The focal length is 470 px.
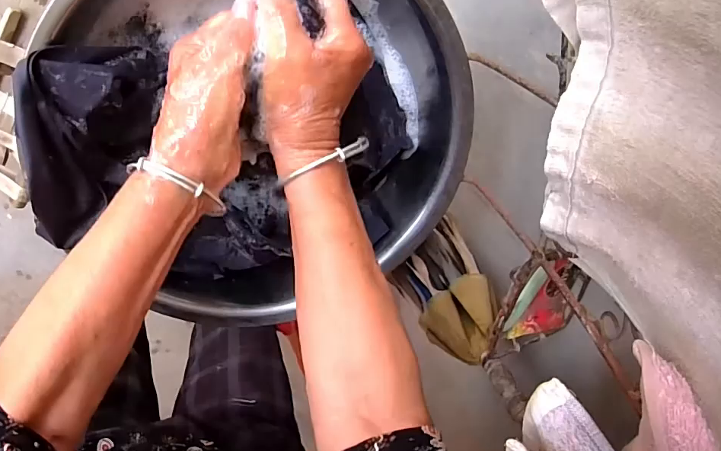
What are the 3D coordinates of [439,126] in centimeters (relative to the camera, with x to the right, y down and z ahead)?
(7.4, -8.6, 41.2)

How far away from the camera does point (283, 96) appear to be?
0.263 m

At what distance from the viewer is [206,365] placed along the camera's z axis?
58.2 centimetres

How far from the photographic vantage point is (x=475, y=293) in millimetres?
447

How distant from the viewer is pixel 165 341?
124.9 centimetres

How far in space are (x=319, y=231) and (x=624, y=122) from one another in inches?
7.40

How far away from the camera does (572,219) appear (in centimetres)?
24.1

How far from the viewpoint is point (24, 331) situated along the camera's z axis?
208mm

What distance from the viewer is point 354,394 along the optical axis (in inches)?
11.54

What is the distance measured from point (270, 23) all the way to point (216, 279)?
26.5 centimetres

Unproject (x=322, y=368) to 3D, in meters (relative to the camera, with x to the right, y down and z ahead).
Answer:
(-0.022, 0.094, 0.302)

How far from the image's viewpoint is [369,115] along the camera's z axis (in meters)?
0.396

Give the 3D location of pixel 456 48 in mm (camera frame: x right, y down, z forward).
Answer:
(83, -137, 353)

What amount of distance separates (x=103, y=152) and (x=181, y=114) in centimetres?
12.2

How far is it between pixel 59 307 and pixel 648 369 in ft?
0.962

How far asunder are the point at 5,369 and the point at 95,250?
0.090 m

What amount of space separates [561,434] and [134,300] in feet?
0.864

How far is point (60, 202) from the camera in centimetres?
27.7
